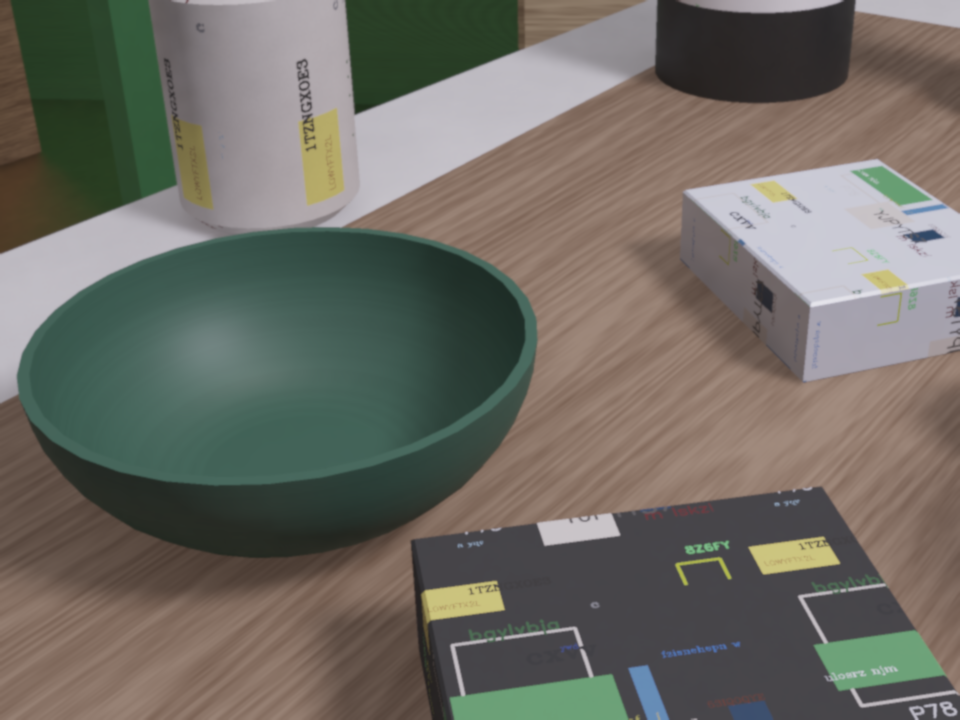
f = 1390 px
[INFO] closer to viewer pixel (x=576, y=213) vs the bowl at (x=281, y=386): The bowl at (x=281, y=386)
[INFO] the box at (x=831, y=265) depth: 409mm
[INFO] sensor-to-pixel (x=732, y=235) distance: 430mm
[INFO] pixel (x=444, y=109) depth: 611mm
[INFO] pixel (x=178, y=1) z-depth: 460mm
[INFO] pixel (x=399, y=442) depth: 376mm
[INFO] pixel (x=331, y=505) depth from viewpoint: 300mm
